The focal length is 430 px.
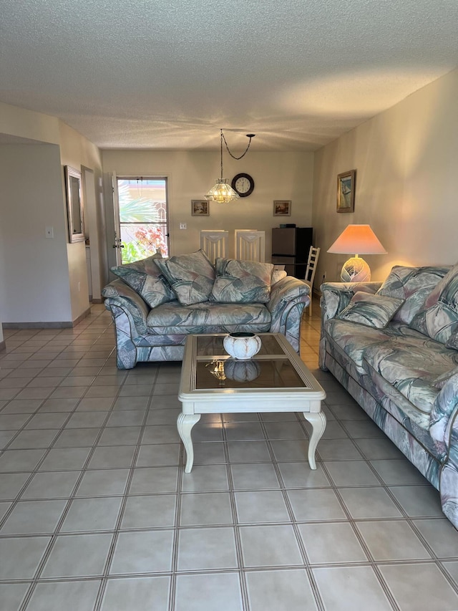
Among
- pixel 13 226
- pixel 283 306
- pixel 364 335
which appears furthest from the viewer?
pixel 13 226

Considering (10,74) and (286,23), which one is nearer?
(286,23)

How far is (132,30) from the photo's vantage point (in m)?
2.44

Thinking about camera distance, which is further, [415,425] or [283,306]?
[283,306]

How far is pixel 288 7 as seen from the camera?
216 centimetres

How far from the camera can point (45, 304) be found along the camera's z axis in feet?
16.5

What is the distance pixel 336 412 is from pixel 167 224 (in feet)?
16.6

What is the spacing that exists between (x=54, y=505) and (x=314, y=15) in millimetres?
2675

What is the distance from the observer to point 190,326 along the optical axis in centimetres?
367

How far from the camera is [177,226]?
279 inches

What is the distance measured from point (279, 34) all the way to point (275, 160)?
4.58 metres

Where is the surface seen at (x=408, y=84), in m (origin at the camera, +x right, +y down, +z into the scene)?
(1.44, -1.76, 3.47)

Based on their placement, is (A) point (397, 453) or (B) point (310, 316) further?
(B) point (310, 316)

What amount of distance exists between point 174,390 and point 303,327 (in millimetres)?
2328

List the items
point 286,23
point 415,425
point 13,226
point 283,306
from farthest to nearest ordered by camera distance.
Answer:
point 13,226 > point 283,306 > point 286,23 > point 415,425

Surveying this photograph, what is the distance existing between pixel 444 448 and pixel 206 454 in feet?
3.79

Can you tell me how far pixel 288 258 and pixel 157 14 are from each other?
473cm

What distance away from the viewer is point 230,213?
712cm

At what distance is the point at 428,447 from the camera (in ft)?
6.18

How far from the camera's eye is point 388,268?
4.32m

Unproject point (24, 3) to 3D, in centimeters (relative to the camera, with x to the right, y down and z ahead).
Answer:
(-100, -148, 213)

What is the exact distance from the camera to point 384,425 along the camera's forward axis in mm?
2332

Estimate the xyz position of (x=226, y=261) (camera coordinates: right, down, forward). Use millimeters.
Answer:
(-25, -438, 4293)
